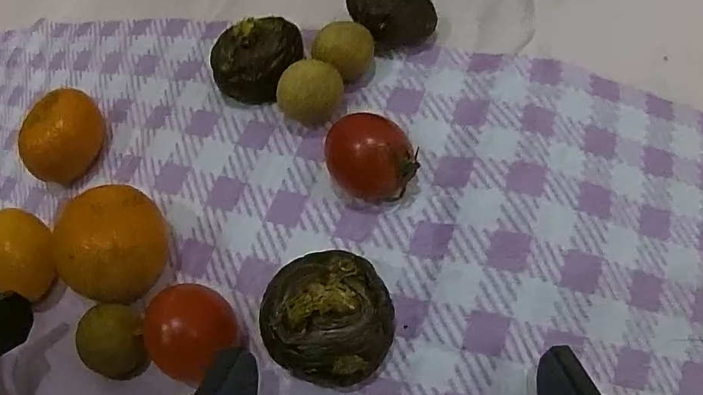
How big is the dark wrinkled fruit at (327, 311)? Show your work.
Actual size ≈ 3.8 cm
Endpoints: (327, 251), (327, 385)
Size in pixels = 385 − 251 = 134 px
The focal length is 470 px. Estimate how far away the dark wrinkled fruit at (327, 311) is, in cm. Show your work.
Distance = focal length × actual size ÷ size in pixels = 470 × 3.8 ÷ 134 = 13.3 cm
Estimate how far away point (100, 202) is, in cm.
13.2
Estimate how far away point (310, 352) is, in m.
0.122
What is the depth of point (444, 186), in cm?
16.0
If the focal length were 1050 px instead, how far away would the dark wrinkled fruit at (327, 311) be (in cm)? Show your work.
Distance = focal length × actual size ÷ size in pixels = 1050 × 3.8 ÷ 134 = 29.8 cm
